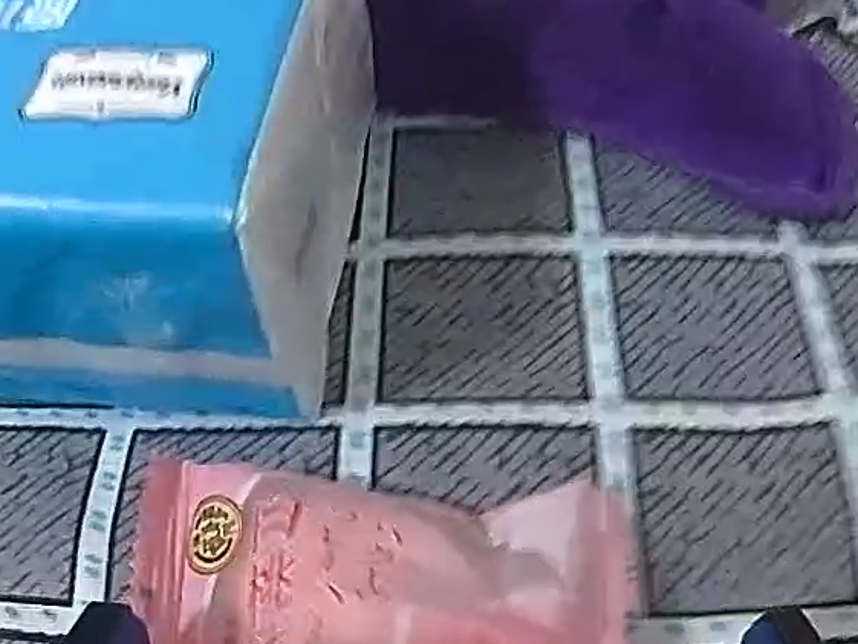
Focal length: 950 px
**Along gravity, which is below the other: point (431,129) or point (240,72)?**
It's point (431,129).

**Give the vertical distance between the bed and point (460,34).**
It's 2.0 cm up.

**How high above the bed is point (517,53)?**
Its height is 1.6 cm.

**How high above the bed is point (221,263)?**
Its height is 4.4 cm.

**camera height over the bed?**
It's 13.4 cm up.

